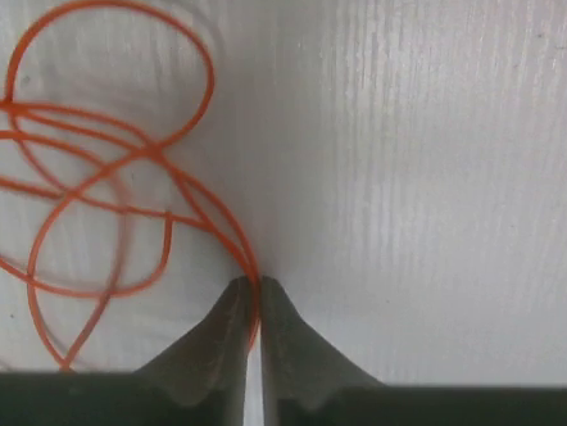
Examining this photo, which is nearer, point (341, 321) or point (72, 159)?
point (72, 159)

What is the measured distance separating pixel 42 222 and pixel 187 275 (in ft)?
0.146

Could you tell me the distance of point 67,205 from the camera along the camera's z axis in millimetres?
139

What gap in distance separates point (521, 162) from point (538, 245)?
2.7 cm

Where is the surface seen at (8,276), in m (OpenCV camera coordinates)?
(-0.084, 0.019, 0.147)

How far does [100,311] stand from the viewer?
0.152m

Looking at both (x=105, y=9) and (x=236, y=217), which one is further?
(x=236, y=217)

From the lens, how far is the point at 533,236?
147 mm

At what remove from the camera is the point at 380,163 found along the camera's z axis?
13.8cm

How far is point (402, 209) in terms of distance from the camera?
0.143 metres

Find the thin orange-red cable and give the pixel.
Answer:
[141, 155]

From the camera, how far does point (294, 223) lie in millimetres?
144

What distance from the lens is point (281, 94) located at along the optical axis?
0.428ft

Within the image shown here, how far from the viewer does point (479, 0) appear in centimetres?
12.4

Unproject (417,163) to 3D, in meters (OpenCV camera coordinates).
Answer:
(0.036, -0.013, 0.138)

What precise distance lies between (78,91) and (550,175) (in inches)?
5.05

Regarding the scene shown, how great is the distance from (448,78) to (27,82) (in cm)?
10.8

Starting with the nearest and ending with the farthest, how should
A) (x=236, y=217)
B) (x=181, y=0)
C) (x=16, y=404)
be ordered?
(x=16, y=404) < (x=181, y=0) < (x=236, y=217)
